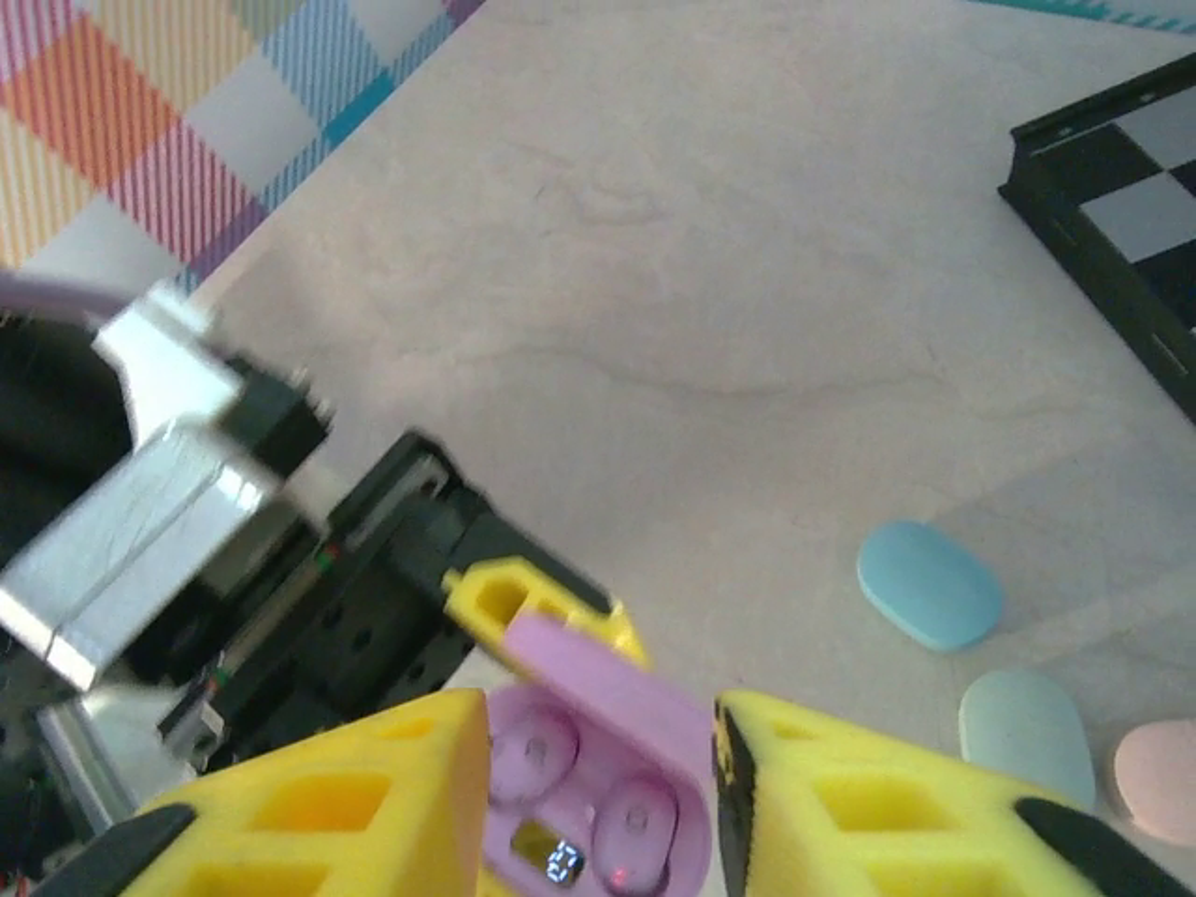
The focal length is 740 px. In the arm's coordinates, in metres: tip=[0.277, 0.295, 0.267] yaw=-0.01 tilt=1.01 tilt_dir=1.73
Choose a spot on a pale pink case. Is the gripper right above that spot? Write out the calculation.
Pale pink case: at (600, 757)
Spot straight below the gripper: (656, 763)
Gap right in the image ~ -0.019 m
Gap up in the image ~ 0.006 m
Image right, in the arm's axes = (cos(yaw), sin(yaw)) = (cos(-0.01), sin(-0.01)) = (1.000, -0.010)
Image up, in the arm's axes = (-sin(yaw), cos(yaw)) = (0.010, 1.000)
Move = gap right * image right + gap up * image up = -0.019 * (1.000, -0.010) + 0.006 * (0.010, 1.000) = (-0.019, 0.006) m
Target = tip + move = (0.277, 0.295) + (-0.019, 0.006) = (0.258, 0.301) m
Length of the move = sqrt((-0.019)**2 + 0.006**2) = 0.01992 m
Lined up (within 0.02 m)? 0.01992 < 0.02, so yes
